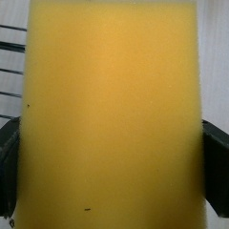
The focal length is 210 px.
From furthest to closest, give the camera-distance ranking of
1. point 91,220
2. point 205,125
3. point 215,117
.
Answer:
point 215,117
point 205,125
point 91,220

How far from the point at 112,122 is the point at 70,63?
0.084ft

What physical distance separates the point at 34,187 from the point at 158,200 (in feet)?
0.145

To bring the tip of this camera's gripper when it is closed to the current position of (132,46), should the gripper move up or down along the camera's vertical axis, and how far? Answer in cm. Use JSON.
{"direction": "up", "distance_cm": 3.2}

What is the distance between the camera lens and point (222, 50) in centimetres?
21.2

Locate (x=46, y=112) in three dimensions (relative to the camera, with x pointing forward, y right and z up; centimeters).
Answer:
(7.1, -2.4, 0.1)

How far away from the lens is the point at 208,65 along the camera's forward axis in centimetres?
20.8

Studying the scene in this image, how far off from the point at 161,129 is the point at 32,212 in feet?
0.179

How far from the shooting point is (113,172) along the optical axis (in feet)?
0.236

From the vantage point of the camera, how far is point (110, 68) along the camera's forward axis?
0.073 meters

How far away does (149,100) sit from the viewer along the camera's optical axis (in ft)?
0.249

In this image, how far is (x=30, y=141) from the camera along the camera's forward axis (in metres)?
0.072

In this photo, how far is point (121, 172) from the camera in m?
0.072

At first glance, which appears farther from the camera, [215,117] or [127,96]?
[215,117]

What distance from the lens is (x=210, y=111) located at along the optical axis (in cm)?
20.0

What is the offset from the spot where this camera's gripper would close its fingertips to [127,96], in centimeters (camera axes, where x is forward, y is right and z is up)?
(-4.0, 1.0, 1.4)

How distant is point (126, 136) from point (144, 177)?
0.016 meters

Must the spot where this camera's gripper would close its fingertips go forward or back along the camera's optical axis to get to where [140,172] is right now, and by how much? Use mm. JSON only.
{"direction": "back", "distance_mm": 40}

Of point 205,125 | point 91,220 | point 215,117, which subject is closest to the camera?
point 91,220

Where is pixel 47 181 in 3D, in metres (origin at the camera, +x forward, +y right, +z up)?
(0.070, -0.024, -0.024)

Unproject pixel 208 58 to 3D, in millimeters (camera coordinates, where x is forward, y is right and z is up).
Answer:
(209, 88, 53)

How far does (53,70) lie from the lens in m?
0.072

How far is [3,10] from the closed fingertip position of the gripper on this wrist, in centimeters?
16.9

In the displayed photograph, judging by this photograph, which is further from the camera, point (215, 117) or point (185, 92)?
point (215, 117)

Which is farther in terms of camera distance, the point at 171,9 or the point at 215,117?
the point at 215,117
